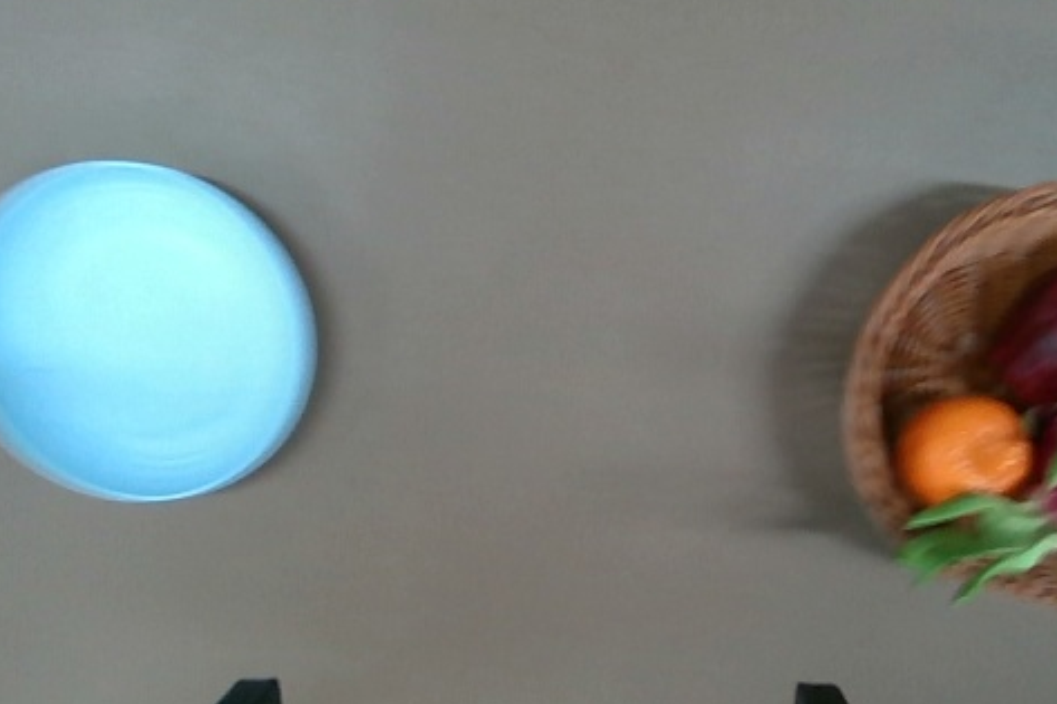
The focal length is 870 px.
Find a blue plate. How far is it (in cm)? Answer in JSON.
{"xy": [130, 340], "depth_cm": 51.2}
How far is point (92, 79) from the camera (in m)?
0.487
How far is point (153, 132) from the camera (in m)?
0.495
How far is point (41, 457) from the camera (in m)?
0.513
